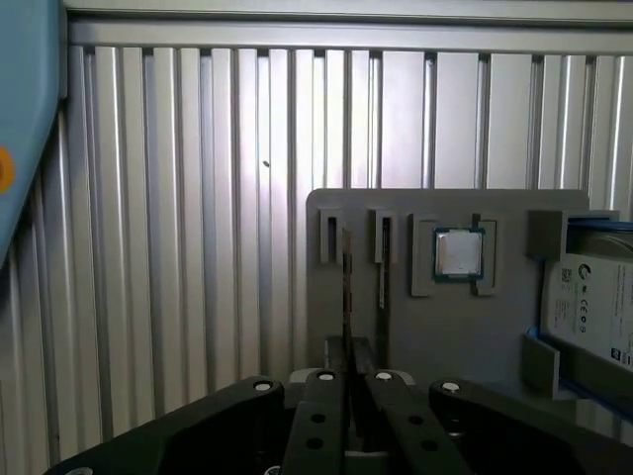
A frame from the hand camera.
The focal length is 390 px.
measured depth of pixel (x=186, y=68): 27.0 centimeters
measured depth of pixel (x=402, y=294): 28.0 centimeters
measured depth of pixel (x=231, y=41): 26.8 centimeters
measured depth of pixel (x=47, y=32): 23.6 centimeters
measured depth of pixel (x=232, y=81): 27.2 centimeters
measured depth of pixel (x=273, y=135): 27.6 centimeters
